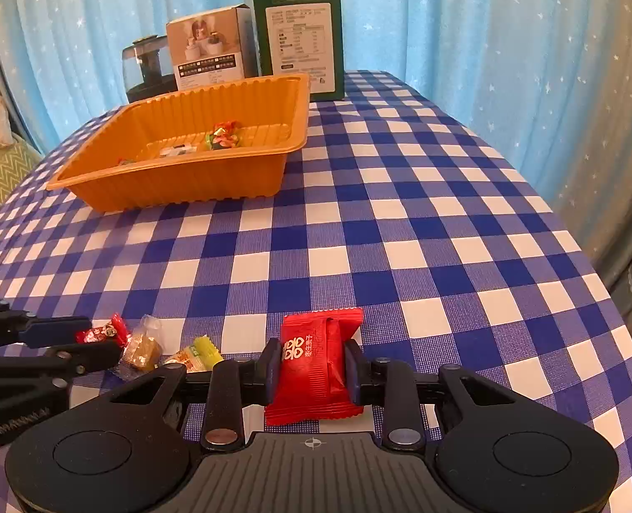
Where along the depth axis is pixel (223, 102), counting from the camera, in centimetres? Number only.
37.2
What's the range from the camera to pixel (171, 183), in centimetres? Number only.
25.9
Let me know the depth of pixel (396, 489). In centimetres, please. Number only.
4.1
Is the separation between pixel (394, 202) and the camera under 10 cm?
No.
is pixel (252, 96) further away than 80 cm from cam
No.
